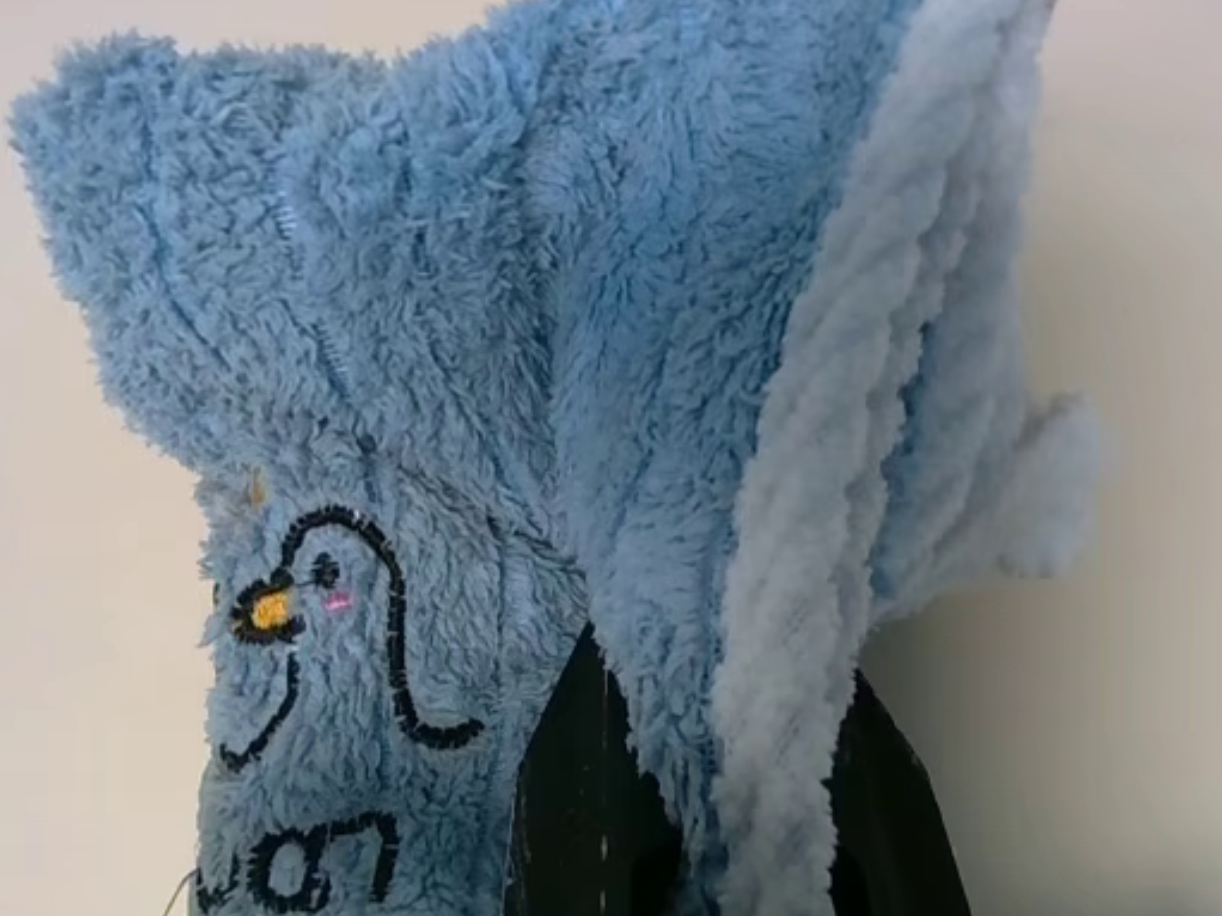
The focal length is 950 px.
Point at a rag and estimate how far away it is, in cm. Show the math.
Position in the image: (496, 446)
Endpoints: (213, 584), (1093, 457)
Size in pixels = √((1093 - 213)² + (584 - 457)²) = 889 px
Physical size ≈ 10.4 cm
Depth = focal length · physical size / size in pixels = 950 · 10.4 / 889 = 11.1 cm
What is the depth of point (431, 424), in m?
0.11
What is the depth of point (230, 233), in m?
0.10
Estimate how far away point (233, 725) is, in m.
0.11
